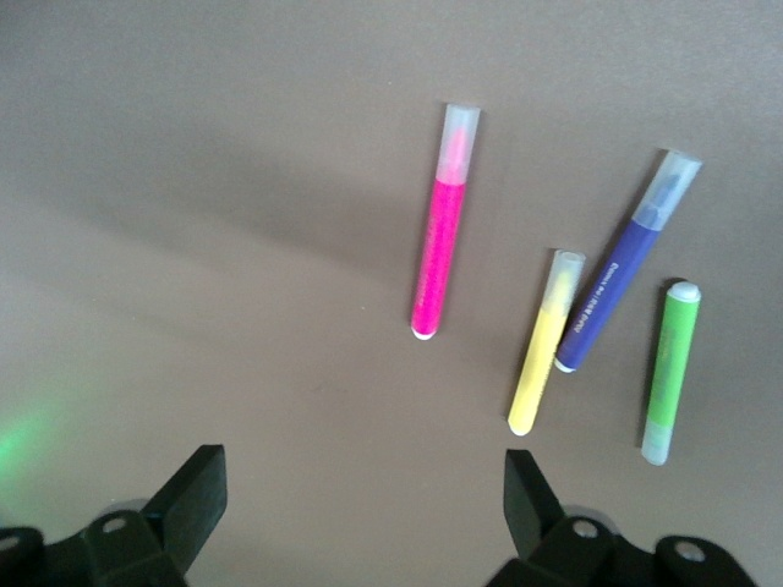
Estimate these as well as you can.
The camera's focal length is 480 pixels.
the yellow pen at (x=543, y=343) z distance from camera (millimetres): 275
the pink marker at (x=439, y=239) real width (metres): 0.016
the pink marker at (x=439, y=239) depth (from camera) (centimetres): 25.0
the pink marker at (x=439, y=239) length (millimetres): 130
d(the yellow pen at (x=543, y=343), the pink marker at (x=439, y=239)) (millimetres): 88
